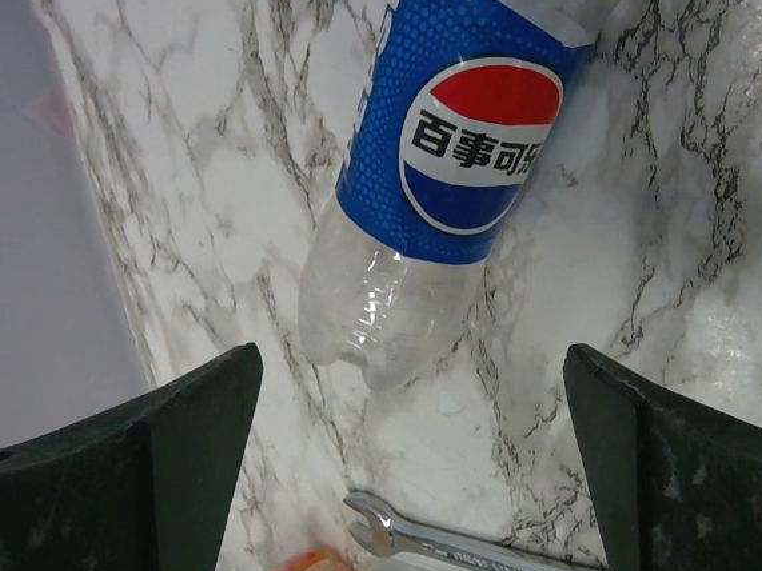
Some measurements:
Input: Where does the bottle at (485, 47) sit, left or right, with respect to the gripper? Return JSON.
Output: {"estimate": "right"}
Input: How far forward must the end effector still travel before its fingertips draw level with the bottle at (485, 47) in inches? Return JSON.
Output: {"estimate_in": 1.7}
